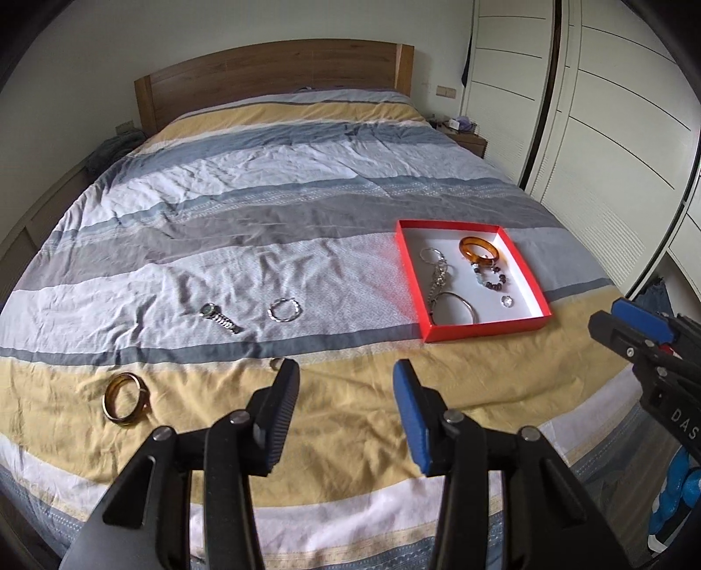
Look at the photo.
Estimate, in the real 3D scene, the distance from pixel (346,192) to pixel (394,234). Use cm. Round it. 18
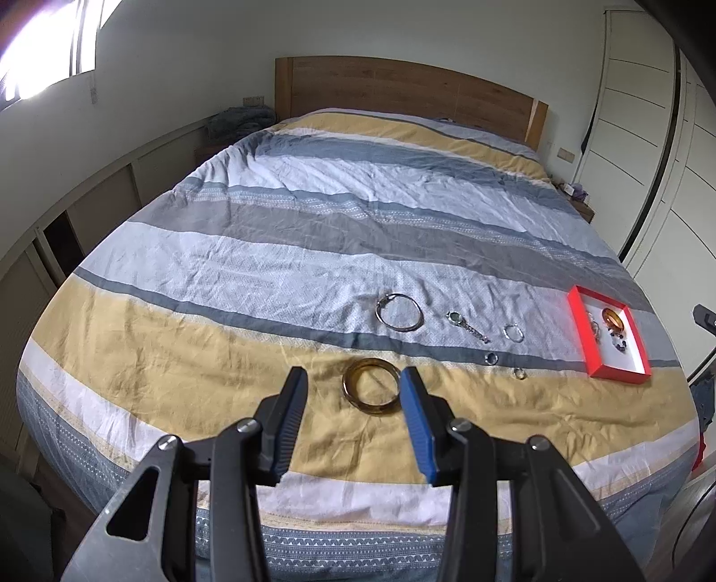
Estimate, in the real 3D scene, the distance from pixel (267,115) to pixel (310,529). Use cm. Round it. 204
